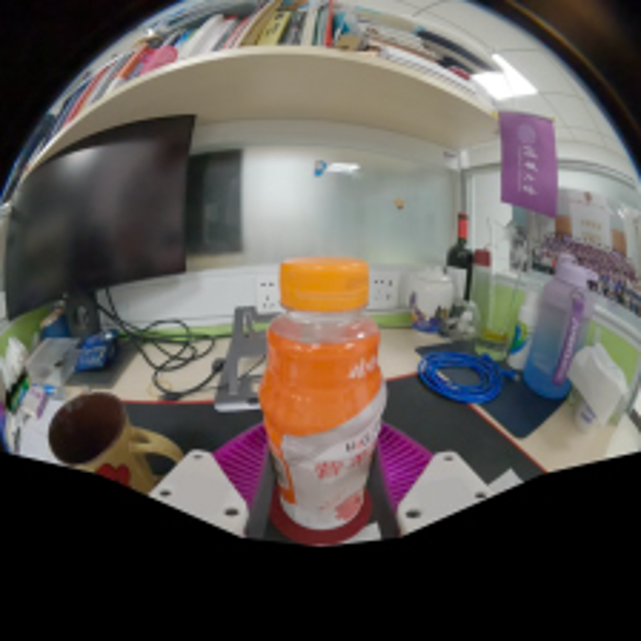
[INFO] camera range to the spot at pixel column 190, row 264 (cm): 46.7
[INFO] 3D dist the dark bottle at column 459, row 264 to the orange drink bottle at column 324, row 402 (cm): 57.0
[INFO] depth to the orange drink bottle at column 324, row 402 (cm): 8.8
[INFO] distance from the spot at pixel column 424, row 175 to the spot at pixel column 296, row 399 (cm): 64.6
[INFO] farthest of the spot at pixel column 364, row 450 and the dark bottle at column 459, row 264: dark bottle at column 459, row 264
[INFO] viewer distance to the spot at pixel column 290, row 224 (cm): 49.6
